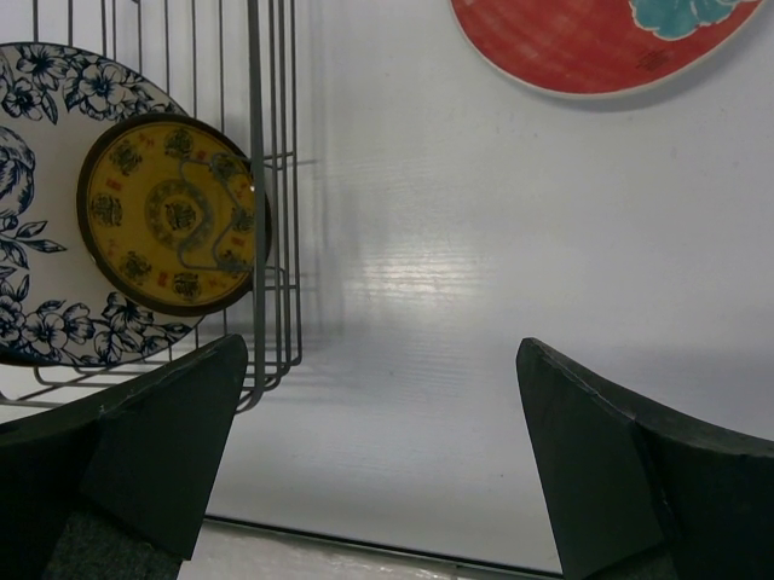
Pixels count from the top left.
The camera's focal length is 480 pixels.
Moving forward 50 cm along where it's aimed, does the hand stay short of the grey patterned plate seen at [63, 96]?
no
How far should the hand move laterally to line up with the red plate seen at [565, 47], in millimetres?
120 mm to the right
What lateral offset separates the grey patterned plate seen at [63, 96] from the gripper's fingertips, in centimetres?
22.0 cm to the left
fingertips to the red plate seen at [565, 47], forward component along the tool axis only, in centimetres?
25.6 cm
